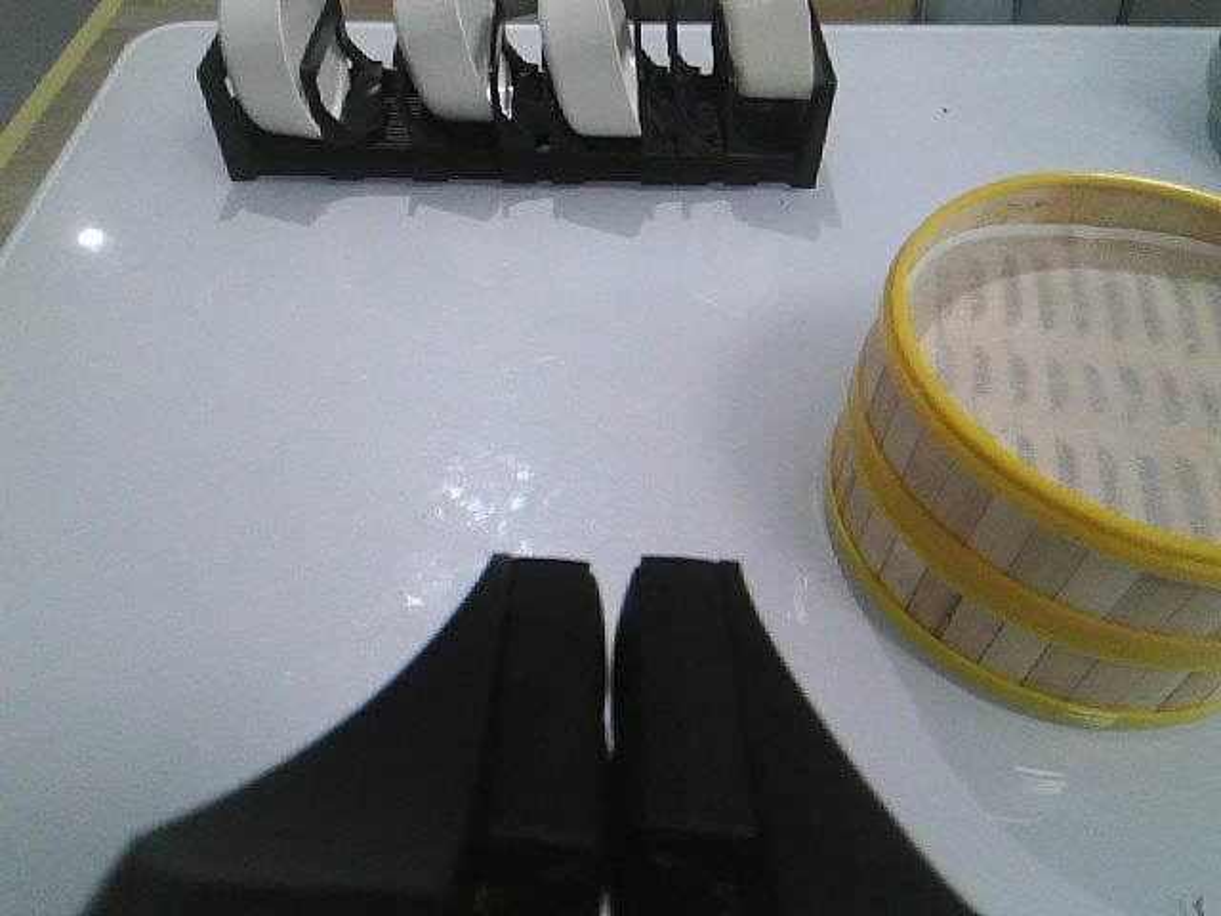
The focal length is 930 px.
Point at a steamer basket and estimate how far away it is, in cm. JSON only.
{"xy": [1023, 485], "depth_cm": 32.3}
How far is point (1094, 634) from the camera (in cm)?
35.2
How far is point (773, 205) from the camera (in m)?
0.64
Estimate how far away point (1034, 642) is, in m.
0.37
